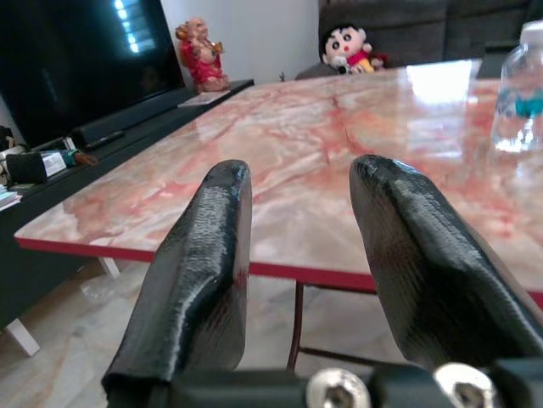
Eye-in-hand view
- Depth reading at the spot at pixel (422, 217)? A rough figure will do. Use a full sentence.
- The z-distance from the camera to the spot at pixel (422, 217) is 6 centimeters.
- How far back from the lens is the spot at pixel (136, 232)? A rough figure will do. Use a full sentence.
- The distance between the lens and the spot at pixel (136, 232) is 41 centimeters.
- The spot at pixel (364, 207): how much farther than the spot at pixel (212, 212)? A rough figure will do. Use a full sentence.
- The extra depth of the spot at pixel (364, 207) over the spot at pixel (212, 212) is 2 centimeters.
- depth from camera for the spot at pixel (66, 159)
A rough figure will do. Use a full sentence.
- In this image, the depth of the spot at pixel (66, 159) is roughly 124 centimeters.
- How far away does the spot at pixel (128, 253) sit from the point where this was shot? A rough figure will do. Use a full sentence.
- In camera coordinates, the spot at pixel (128, 253) has a depth of 38 centimeters.
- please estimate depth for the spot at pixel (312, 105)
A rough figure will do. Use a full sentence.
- The z-distance from the camera to the spot at pixel (312, 105) is 77 centimeters.
